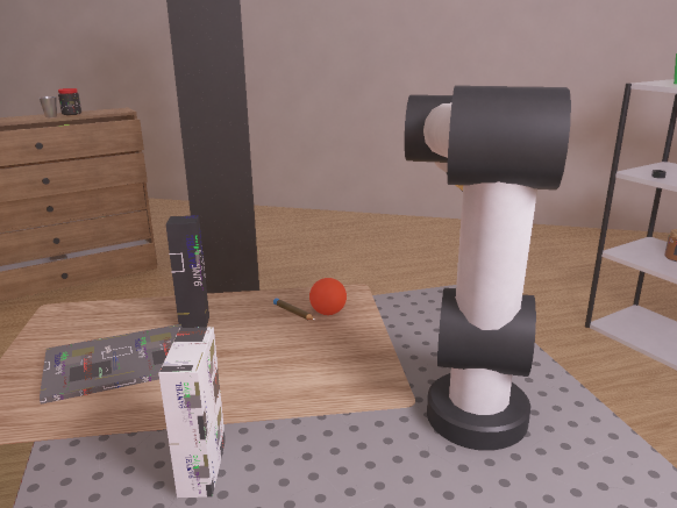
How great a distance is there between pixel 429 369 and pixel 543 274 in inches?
78.91

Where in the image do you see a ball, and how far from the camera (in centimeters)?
(327, 297), 99.6 centimeters

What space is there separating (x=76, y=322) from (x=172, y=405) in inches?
20.13

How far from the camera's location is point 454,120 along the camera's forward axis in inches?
21.56

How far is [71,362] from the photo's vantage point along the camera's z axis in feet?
2.901

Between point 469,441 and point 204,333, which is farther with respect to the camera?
point 469,441

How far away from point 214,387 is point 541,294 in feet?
6.909

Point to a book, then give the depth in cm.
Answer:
(105, 363), 88.0 cm

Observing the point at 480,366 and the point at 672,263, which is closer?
the point at 480,366

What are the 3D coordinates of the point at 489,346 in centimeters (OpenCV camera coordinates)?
(17.3, 10.7, 66.9)

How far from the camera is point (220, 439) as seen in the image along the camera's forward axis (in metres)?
0.696

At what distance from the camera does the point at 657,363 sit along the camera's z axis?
200.8cm

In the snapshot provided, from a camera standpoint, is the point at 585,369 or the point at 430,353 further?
the point at 585,369

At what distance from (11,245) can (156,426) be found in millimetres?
2085

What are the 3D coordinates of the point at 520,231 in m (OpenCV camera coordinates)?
(0.188, -0.023, 0.603)

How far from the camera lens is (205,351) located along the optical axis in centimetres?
62.1

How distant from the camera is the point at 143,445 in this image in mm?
724

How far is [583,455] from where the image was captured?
69.9 cm

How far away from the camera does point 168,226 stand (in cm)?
92.6

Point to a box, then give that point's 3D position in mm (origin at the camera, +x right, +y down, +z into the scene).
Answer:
[193,410], at (-149, 161, 601)
